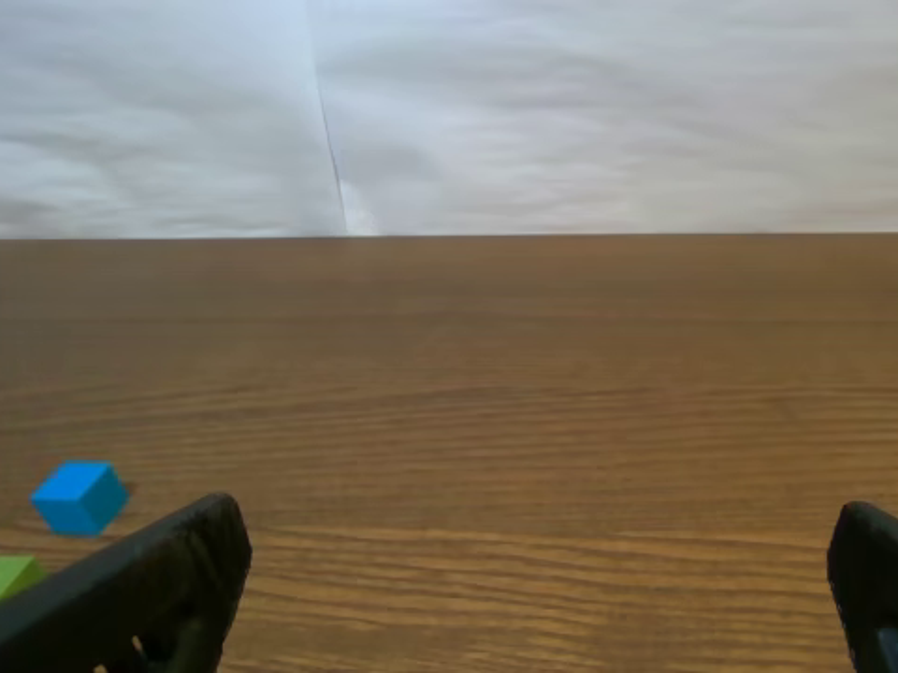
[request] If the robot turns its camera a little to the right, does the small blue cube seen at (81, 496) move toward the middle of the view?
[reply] No
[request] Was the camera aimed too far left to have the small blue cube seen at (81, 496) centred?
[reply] No
